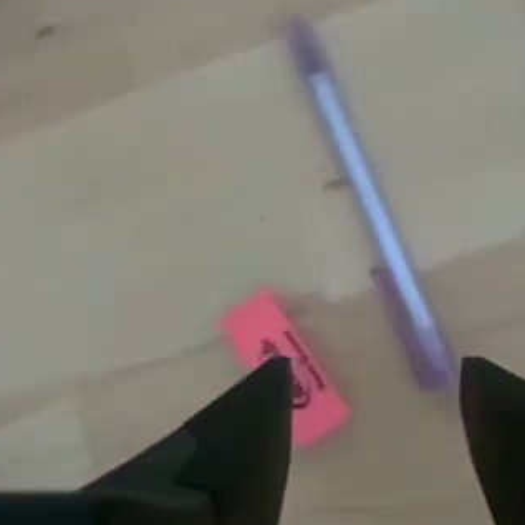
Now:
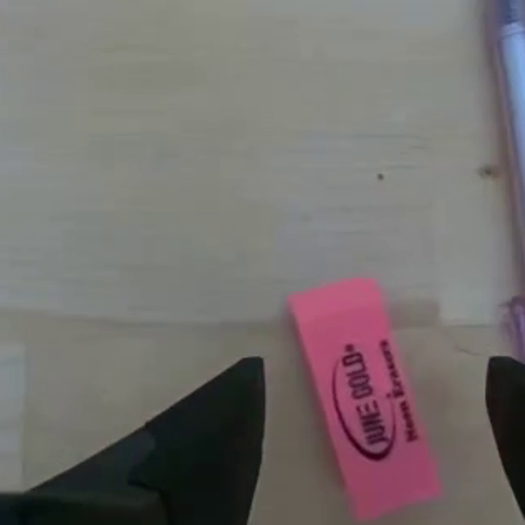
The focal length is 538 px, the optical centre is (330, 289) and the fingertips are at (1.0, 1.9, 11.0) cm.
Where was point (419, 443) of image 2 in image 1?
[327, 389]
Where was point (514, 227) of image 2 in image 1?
[360, 218]
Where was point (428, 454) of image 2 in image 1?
[335, 396]
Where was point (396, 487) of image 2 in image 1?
[320, 425]
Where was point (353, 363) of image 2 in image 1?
[270, 351]
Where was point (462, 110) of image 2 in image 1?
[302, 147]
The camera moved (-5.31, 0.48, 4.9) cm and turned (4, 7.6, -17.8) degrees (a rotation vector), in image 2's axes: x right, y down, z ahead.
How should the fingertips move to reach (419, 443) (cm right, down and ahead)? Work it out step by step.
Same point in image 1: (327, 389)
Lens distortion: small
With the camera's turn undone = (327, 389) rotated by (-4, -7.6, 17.8) degrees = (218, 412)
Shift in x = 218 − 419 = -201 px
Pixels from centre = 218 − 330 = -112 px
Depth = (focal length × move right − pixels from centre × move ahead) ÷ shift = (538 × (-5.31) − (-112) × 4.9) ÷ (-201) = (-2856.78 − (-548.8)) ÷ (-201) = -2307.98 ÷ (-201) = 11.5 cm
Right of the camera = (x − centre x) × depth ÷ focal length = (419 − 330) × 11.5 ÷ 538 = 1.9 cm
Down from the camera = (y − centre y) × depth ÷ focal length = (443 − 289) × 11.5 ÷ 538 = 3.3 cm
Offset = (right, down, depth) − fingertips = (1.9, 3.3, 11.5) − (1.0, 1.9, 11.0) = (0.9, 1.4, 0.5) cm
Would closing now pinch that exact spot? maybe
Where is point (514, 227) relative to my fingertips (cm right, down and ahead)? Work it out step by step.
Same point in image 1: (360, 218)
Lens distortion: small
With the camera's turn undone = (360, 218) rotated by (-4, -7.6, 17.8) degrees = (304, 257)
Shift in x = 304 − 514 = -210 px
Pixels from centre = 304 − 330 = -26 px
Depth = (focal length × move right − pixels from centre × move ahead) ÷ shift = (538 × (-5.31) − (-26) × 4.9) ÷ (-210) = (-2856.78 − (-127.4)) ÷ (-210) = -2729.38 ÷ (-210) = 13.0 cm
Right of the camera = (x − centre x) × depth ÷ focal length = (514 − 330) × 13.0 ÷ 538 = 4.4 cm
Down from the camera = (y − centre y) × depth ÷ focal length = (227 − 289) × 13.0 ÷ 538 = -1.5 cm
Offset = (right, down, depth) − fingertips = (4.4, -1.5, 13.0) − (1.0, 1.9, 11.0) = (3.4, -3.4, 2.0) cm
Would closing now pinch that exact spot? no
